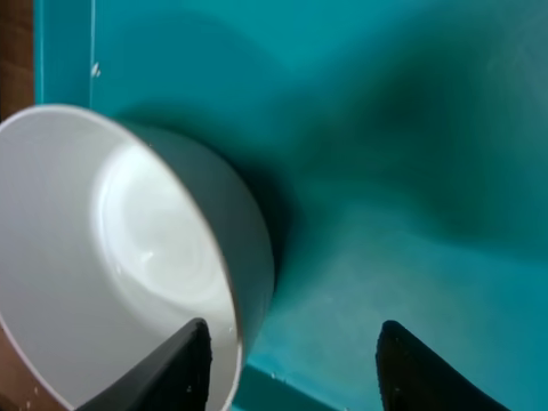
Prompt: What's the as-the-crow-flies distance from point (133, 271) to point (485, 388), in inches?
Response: 6.1 inches

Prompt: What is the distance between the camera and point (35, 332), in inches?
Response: 6.1 inches

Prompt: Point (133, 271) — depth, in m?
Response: 0.178 meters

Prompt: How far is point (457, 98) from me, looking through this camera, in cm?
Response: 10.8 centimeters

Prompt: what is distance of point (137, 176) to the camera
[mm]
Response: 164 millimeters

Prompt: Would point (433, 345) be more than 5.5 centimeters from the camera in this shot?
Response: Yes

